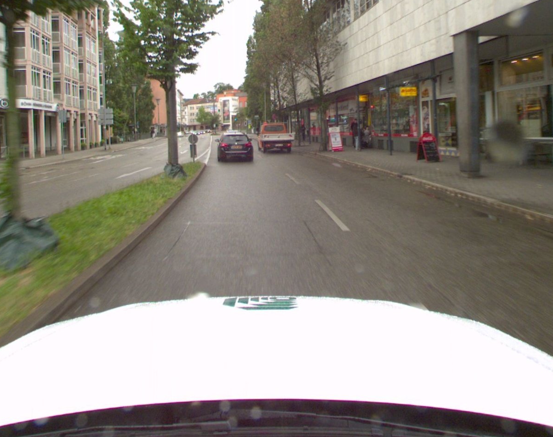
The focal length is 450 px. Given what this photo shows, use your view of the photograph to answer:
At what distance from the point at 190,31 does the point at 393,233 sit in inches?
362

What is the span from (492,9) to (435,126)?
9860 mm

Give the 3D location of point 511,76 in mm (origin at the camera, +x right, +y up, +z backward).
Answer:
(8796, 5259, -16582)

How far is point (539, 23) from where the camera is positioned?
11.0 m

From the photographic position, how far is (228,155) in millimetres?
20885

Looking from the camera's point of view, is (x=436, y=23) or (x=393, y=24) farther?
(x=393, y=24)

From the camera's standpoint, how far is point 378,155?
21096 mm

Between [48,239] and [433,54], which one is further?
[433,54]

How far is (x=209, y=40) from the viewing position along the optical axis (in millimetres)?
12677

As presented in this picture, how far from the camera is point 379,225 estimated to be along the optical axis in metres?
7.36

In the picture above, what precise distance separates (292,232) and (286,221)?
2.46ft

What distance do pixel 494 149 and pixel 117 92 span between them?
6795 centimetres

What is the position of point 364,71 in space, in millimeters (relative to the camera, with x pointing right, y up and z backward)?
(4661, 7619, -22957)

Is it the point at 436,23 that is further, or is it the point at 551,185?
the point at 436,23

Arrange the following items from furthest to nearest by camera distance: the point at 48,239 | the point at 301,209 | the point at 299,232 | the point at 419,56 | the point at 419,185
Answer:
the point at 419,56 > the point at 419,185 > the point at 301,209 > the point at 299,232 > the point at 48,239

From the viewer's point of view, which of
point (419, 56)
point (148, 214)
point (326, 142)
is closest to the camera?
point (148, 214)

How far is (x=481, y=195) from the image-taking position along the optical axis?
376 inches

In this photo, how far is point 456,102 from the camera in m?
12.2

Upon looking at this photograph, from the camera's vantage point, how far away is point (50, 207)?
9.31 m

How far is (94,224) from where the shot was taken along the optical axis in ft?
22.3

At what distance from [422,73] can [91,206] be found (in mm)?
17334

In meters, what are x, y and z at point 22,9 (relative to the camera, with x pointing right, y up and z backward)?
(-2.92, 2.33, -4.65)

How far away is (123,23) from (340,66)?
1771 centimetres
